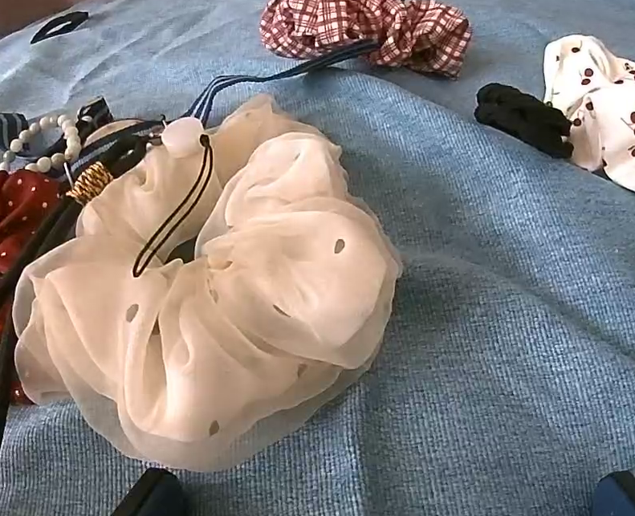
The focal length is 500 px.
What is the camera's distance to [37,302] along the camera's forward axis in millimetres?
102

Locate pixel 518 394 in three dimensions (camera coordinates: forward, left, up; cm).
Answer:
(11.0, -4.9, -3.3)

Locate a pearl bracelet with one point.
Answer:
(48, 144)

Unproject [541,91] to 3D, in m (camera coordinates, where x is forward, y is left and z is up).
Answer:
(0.207, -0.101, 0.082)

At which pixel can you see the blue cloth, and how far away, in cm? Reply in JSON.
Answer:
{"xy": [518, 340], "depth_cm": 12.0}

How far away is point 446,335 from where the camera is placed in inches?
4.88

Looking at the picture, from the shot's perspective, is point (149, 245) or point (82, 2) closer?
point (149, 245)

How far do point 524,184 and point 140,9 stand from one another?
0.340 meters

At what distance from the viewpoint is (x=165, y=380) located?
9.2 cm

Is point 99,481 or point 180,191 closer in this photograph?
point 99,481

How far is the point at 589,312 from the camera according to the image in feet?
0.402

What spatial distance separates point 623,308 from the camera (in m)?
0.121

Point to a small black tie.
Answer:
[522,119]

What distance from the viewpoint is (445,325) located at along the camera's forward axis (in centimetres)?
12.6

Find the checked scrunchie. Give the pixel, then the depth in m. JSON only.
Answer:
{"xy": [365, 27], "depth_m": 0.189}

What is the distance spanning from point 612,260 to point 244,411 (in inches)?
4.50

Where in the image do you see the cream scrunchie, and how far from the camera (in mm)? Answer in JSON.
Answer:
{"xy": [213, 292], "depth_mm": 102}

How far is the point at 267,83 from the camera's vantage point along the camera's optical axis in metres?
0.210

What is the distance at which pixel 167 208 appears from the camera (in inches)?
5.21

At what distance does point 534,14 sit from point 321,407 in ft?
0.975

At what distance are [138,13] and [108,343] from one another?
0.332m

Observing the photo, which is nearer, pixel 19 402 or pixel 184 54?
pixel 19 402
